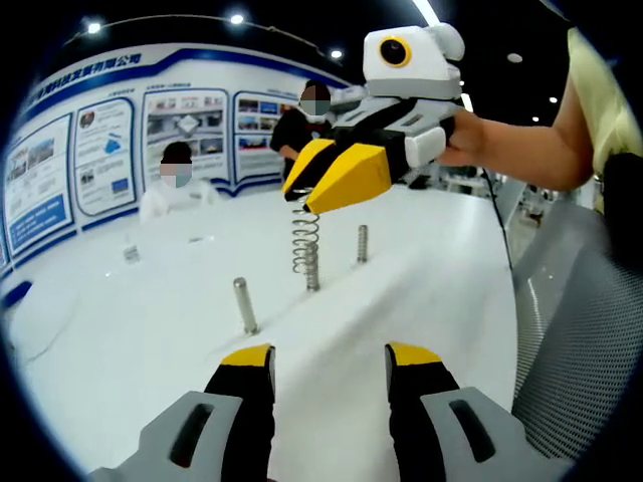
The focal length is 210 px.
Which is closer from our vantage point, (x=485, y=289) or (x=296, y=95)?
(x=485, y=289)

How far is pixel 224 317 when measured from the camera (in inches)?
8.12

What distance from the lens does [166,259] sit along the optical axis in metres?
0.340

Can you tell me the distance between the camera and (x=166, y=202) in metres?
0.993

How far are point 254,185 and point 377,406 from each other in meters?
2.541

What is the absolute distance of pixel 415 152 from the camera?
4.16 inches

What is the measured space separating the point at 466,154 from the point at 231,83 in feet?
8.375

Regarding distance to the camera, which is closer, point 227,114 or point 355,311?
point 355,311

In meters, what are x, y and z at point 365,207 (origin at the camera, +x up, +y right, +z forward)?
(0.138, 0.139, 0.738)

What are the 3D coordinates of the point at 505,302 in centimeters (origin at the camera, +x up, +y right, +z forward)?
(-7.5, 24.0, 20.2)

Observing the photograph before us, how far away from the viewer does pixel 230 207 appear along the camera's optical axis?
805 millimetres

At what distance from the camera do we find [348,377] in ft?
0.472

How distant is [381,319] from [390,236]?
27.0 centimetres

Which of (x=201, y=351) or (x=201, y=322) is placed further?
(x=201, y=322)

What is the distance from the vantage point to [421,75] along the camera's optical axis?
0.106m

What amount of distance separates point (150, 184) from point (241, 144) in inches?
43.26

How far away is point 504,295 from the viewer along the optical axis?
21.5cm
